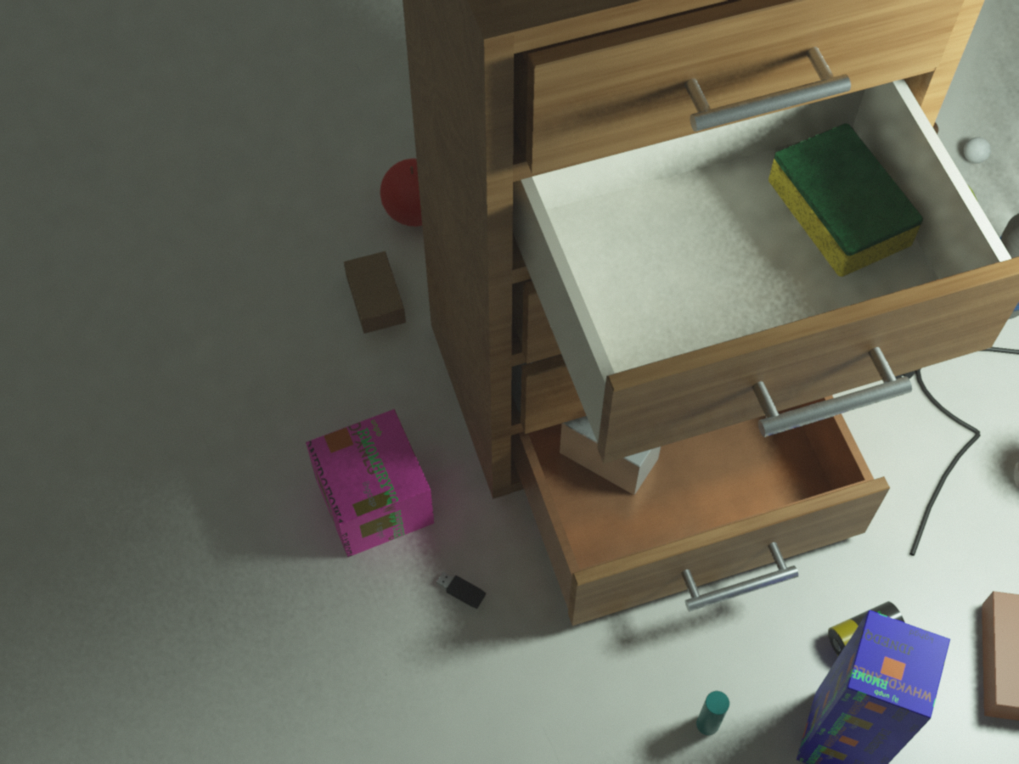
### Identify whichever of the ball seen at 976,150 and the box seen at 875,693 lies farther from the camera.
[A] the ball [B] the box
A

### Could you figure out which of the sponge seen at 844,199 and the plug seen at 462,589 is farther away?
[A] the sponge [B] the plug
B

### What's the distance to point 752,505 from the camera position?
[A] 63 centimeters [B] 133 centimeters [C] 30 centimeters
B

